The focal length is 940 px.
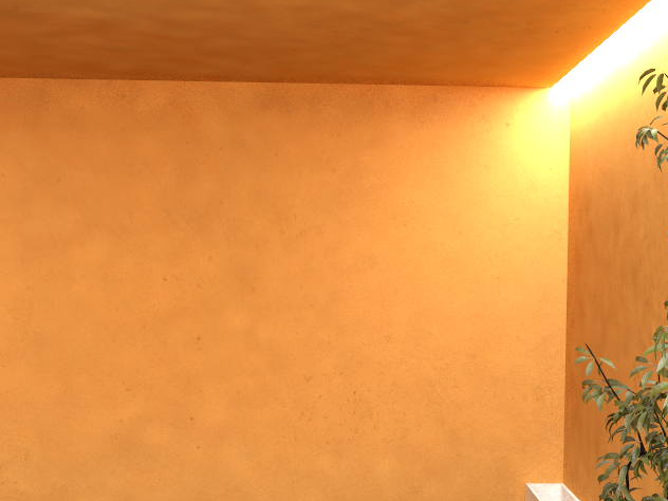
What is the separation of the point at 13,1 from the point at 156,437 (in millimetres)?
2923

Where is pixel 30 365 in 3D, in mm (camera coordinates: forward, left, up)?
(6137, 1956, -743)

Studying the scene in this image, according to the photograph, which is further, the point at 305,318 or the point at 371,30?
the point at 305,318

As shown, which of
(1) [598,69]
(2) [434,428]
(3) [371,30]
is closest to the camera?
(3) [371,30]

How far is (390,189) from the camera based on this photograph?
611 cm

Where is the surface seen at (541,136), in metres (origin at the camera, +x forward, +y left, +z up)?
(6.10, -1.35, 0.74)

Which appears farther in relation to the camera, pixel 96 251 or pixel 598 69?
pixel 96 251

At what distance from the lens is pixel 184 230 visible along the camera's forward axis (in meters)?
6.13

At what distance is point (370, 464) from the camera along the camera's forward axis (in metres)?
6.09

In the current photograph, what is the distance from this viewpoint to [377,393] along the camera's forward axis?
6094 mm

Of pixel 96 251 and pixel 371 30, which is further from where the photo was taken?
pixel 96 251

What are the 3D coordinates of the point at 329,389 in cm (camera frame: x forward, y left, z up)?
(610, 3, -91)

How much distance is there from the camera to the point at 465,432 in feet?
19.9

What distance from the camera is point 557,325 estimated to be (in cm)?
608

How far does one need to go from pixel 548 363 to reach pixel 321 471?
1652mm

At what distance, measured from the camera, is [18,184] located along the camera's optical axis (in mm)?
6155

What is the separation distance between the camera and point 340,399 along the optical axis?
240 inches

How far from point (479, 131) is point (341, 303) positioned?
1.43 metres

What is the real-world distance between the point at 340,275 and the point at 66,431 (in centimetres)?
205

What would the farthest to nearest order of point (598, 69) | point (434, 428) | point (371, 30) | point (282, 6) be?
point (434, 428), point (598, 69), point (371, 30), point (282, 6)

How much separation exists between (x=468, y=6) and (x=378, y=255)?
7.19 feet

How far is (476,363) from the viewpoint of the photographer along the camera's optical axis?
608 cm

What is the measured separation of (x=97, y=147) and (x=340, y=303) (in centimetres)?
185
